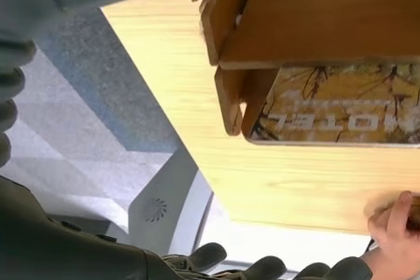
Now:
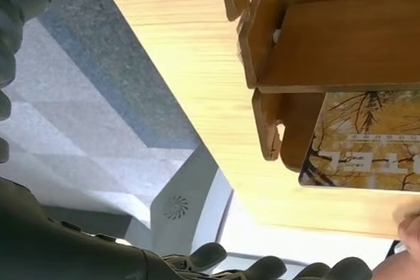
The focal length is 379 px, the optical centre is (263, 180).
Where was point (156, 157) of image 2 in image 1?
[136, 161]
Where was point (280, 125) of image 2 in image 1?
[242, 104]
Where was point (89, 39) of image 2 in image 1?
[69, 40]
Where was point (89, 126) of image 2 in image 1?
[67, 129]
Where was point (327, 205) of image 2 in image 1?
[300, 200]
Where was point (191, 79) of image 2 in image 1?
[166, 71]
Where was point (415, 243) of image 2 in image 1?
[383, 235]
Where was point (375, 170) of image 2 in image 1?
[315, 128]
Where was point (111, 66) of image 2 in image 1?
[91, 68]
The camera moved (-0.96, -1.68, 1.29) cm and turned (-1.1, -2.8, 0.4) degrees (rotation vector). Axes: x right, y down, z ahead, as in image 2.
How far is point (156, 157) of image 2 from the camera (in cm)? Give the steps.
Match in image 1: (136, 161)
Lens distortion: small
Without the rotation = (136, 161) rotated by (1.1, 2.8, -0.4) degrees = (156, 155)
Parallax in y = 155 - 157 = -2 px, too small to triangulate
Depth by eye ~ 233.1 cm
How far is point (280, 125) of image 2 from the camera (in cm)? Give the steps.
Match in image 1: (242, 104)
Lens distortion: small
Without the rotation = (242, 104) rotated by (1.1, 2.8, -0.4) degrees = (260, 97)
Parallax in y = 97 - 125 = -28 px
Pixels from centre = 97 - 180 = -83 px
Depth = (focal length * move down - pixels from centre * move ahead) / parallax = (379 * (-1.68) - (-83) * 1.29) / (-28) = (-636.72 - (-107.07)) / (-28) = -529.65 / (-28) = 18.9 cm
